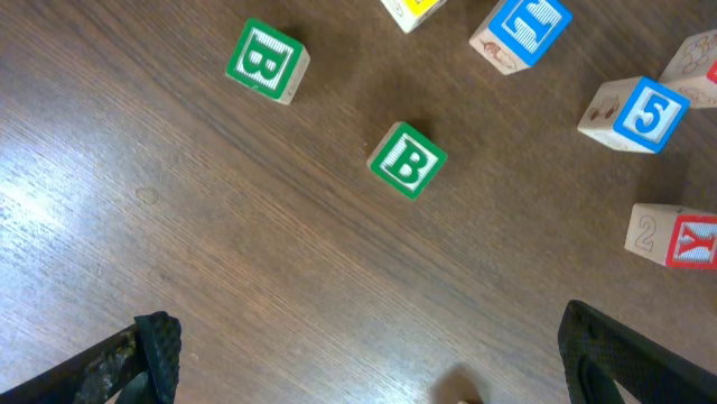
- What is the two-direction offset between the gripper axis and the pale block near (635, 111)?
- 5.6 in right; 1.3 in up
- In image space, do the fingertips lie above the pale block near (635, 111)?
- No
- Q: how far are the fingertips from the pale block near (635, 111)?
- Roughly 7.4 in
